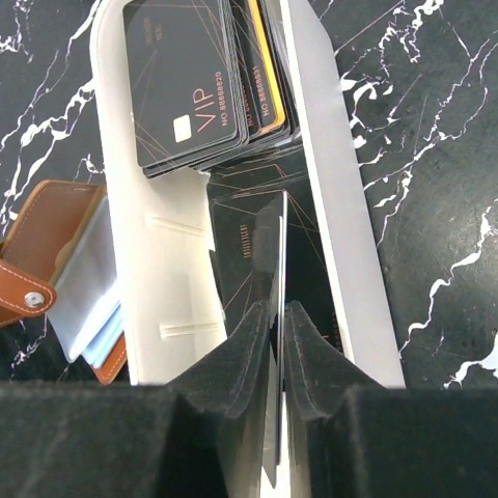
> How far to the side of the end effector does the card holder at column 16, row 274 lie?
Approximately 13.5 centimeters to the left.
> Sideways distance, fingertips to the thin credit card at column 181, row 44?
It comes to 4.2 centimeters to the left.
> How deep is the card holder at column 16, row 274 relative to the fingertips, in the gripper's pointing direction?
I'd say 6.2 centimeters.
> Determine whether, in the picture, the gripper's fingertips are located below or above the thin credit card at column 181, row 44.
The gripper's fingertips appear below the thin credit card at column 181, row 44 in the picture.
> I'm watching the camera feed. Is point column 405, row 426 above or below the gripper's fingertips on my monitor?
In the 2D image, point column 405, row 426 is below the gripper's fingertips.
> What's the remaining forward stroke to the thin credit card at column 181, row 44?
12.4 centimeters along the approach axis.
